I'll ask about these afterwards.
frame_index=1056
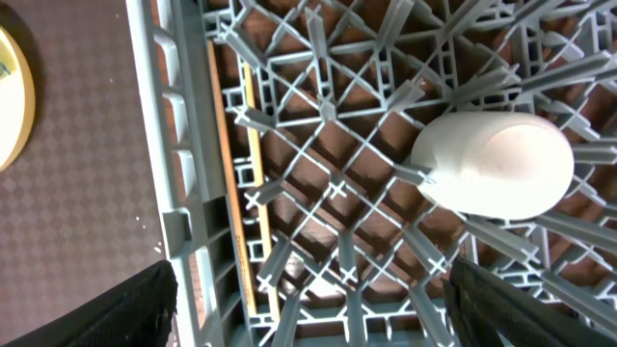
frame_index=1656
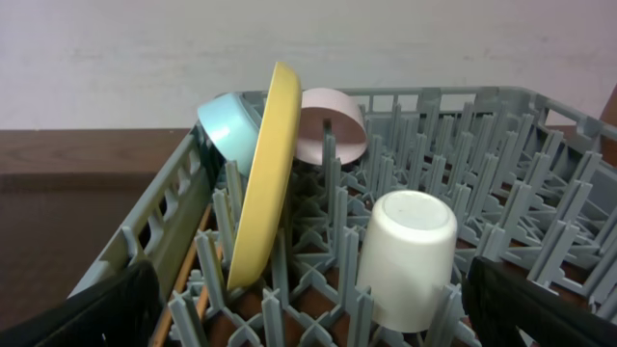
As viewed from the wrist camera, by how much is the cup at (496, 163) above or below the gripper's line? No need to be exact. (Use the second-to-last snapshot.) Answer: 7 mm up.
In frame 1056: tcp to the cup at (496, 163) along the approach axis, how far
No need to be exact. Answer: About 81 mm, forward only.
